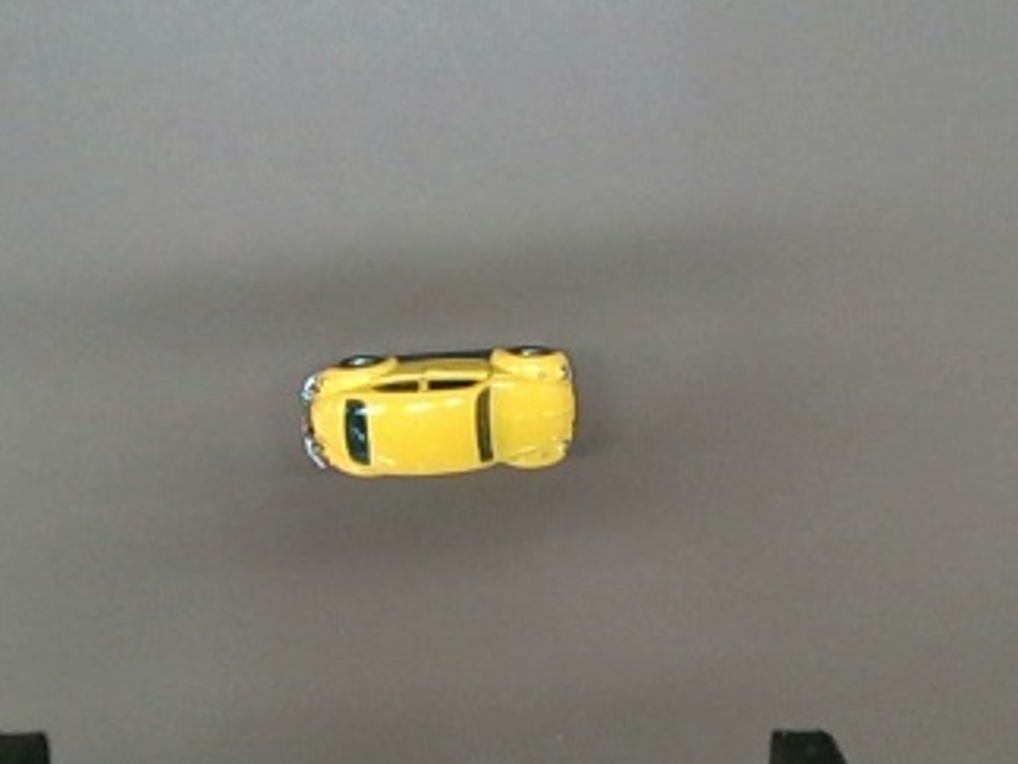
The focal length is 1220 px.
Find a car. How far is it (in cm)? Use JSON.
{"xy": [441, 413], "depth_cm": 47.0}
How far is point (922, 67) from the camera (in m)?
0.484
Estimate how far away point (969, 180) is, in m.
0.494
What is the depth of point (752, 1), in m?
0.477
